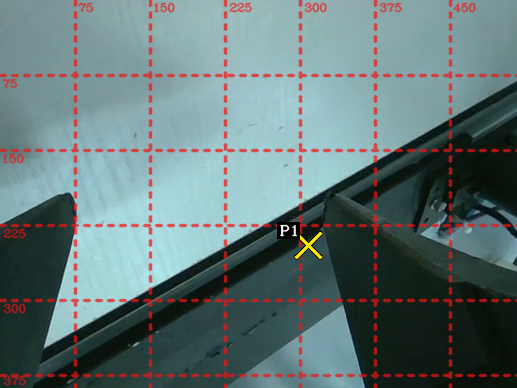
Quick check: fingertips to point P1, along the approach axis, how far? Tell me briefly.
6.1 cm from the fingertips.

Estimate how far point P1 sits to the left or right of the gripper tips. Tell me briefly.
Roughly 7.9 cm to the right for point P1.

